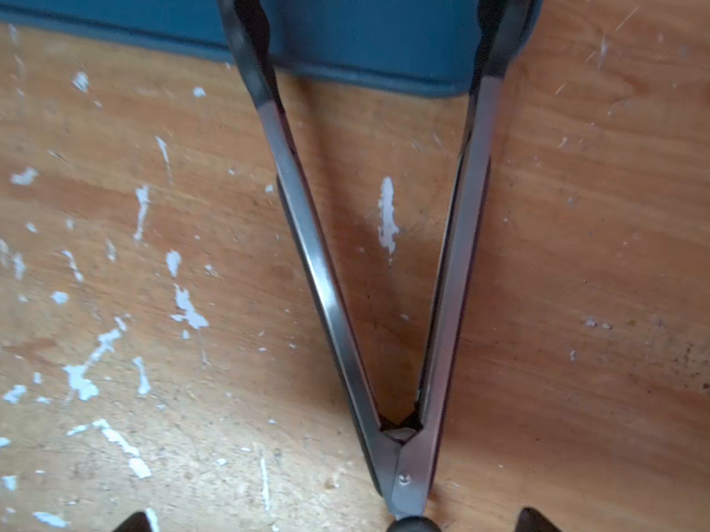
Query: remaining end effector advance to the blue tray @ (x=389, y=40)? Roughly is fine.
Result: ~5 inches
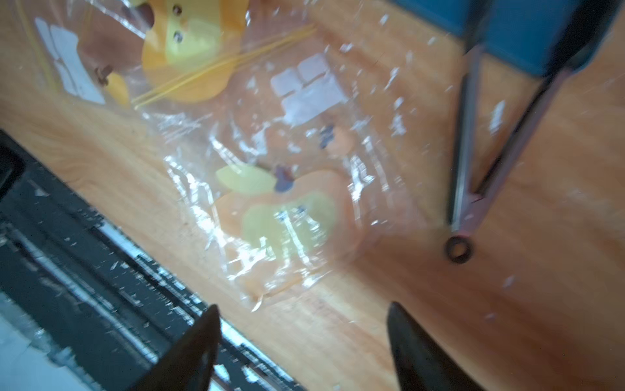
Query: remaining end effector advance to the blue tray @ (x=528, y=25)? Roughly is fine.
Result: ~7 inches
